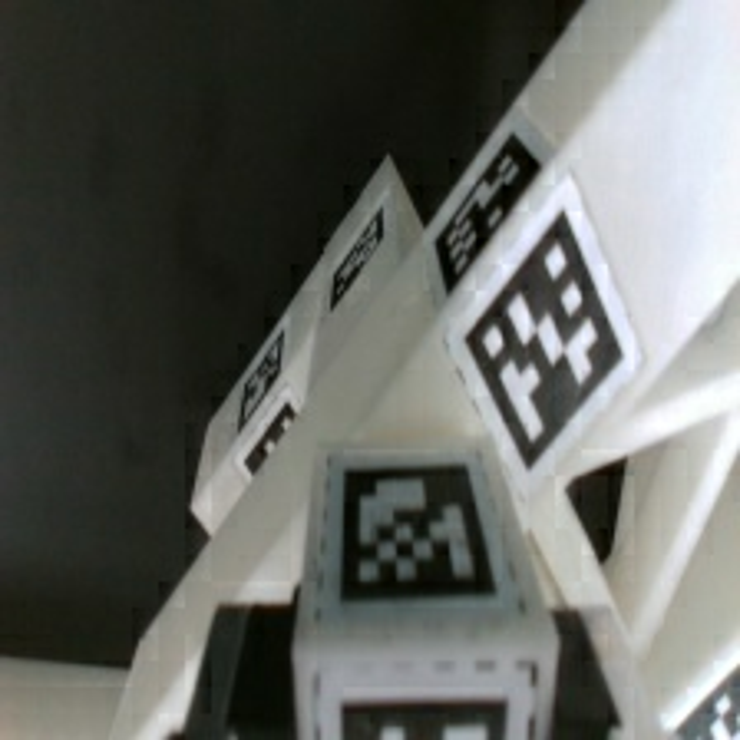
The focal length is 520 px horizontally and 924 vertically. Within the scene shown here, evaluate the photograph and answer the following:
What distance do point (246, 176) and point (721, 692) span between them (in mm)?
159

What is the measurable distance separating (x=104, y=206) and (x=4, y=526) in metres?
0.09

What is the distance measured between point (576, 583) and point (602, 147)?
2.21 inches

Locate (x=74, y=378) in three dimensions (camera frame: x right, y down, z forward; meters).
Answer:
(-0.114, 0.003, 0.199)

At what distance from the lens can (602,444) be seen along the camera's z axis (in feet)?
0.35

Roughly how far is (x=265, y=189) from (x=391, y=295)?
8.2cm

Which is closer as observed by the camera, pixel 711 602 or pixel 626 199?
pixel 626 199

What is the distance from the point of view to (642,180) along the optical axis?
0.09 metres

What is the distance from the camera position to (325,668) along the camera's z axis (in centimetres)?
6.2

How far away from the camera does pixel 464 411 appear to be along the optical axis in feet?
0.33

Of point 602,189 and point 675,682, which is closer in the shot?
point 602,189

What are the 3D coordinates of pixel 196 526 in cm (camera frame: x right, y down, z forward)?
(-7.4, 3.8, 21.5)

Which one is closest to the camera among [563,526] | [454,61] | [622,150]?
[622,150]

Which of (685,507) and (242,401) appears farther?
(242,401)

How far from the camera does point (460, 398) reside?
0.10m

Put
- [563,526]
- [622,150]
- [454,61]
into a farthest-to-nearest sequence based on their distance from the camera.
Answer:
[454,61] → [563,526] → [622,150]

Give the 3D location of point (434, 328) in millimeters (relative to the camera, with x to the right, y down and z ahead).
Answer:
(11, -4, 96)

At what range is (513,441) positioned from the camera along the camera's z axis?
10.1 cm

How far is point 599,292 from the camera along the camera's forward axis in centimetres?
9.4

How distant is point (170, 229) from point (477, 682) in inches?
6.21

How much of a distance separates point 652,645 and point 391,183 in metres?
0.10

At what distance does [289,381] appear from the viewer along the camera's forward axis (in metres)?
0.17

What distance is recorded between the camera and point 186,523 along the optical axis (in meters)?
0.21
